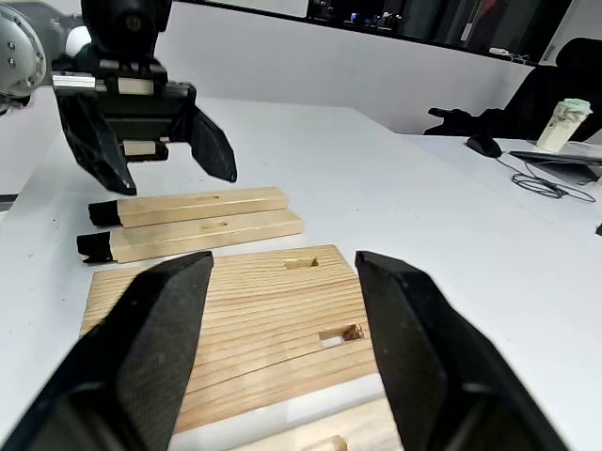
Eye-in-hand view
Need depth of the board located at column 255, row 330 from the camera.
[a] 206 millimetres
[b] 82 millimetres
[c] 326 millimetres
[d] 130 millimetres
[a]
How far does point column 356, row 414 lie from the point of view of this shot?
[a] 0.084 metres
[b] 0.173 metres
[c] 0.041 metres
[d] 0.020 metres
[b]
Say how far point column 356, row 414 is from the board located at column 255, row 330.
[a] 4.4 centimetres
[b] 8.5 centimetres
[b]
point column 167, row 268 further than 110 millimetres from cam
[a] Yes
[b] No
[b]
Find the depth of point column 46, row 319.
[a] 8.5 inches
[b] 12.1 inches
[a]
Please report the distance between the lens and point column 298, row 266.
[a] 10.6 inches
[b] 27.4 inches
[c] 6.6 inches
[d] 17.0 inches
[a]
